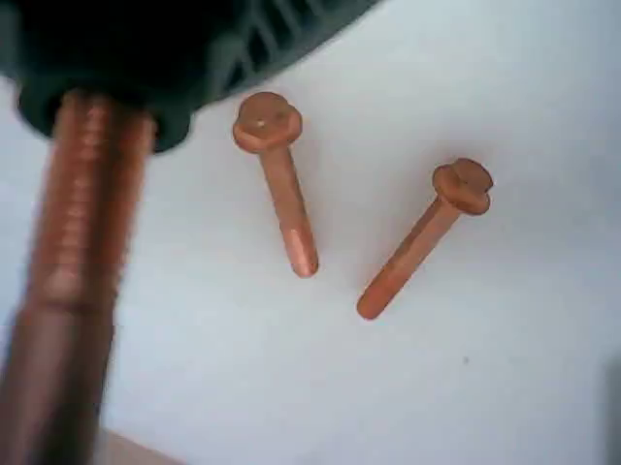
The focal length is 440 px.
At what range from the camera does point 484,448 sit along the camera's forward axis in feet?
0.699

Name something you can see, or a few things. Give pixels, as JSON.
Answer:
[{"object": "loose bolt", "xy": [278, 184]}, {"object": "sleeve", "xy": [160, 115]}]
